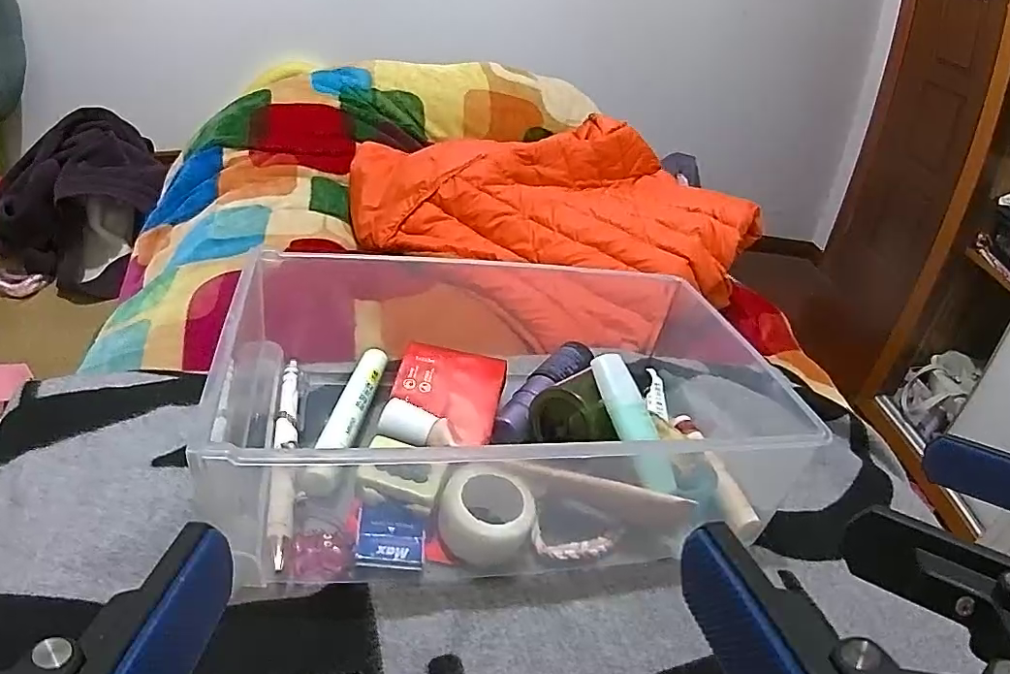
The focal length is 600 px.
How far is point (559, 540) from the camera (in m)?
0.229
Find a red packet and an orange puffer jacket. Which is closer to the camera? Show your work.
Red packet: pixel (449, 384), depth ≈ 30.6 cm
Orange puffer jacket: pixel (589, 196), depth ≈ 68.3 cm
Compare the depths: 30.6 < 68.3
Closer: red packet
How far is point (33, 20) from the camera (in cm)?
120.3
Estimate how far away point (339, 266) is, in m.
0.312
